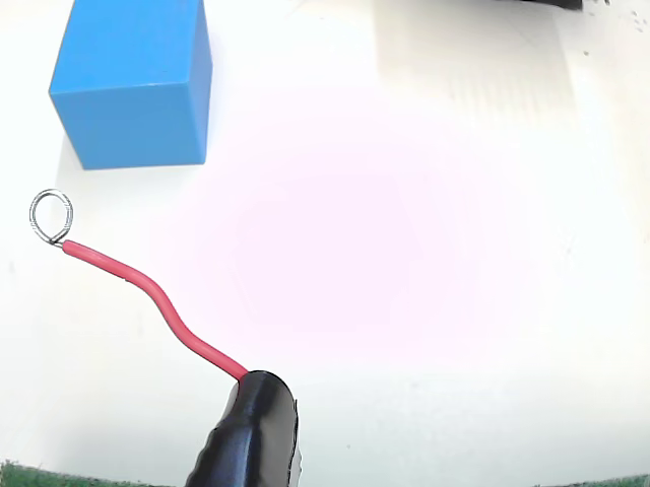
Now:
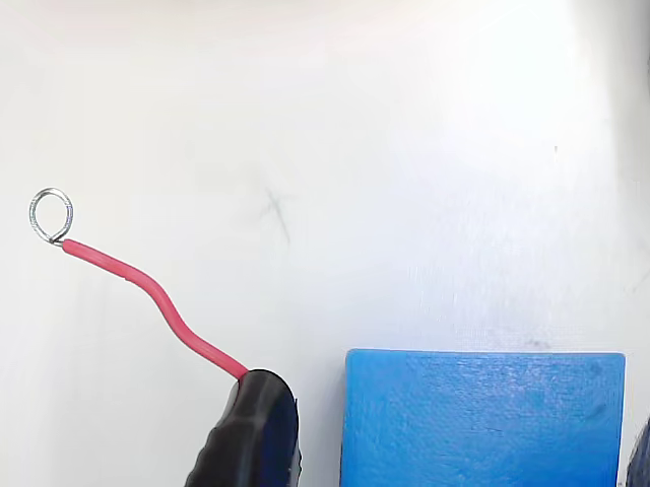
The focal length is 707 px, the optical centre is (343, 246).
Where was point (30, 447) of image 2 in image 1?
out of view
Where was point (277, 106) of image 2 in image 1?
out of view
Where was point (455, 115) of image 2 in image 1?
out of view
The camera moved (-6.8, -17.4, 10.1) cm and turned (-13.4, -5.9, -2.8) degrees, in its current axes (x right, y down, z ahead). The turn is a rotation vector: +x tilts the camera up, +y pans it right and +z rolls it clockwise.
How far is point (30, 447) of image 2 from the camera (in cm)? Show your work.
Same point in image 1: out of view, so can't triangulate
Depth ≈ 16.0 cm
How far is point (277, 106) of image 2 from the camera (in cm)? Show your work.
Same point in image 1: out of view, so can't triangulate
Depth ≈ 17.7 cm
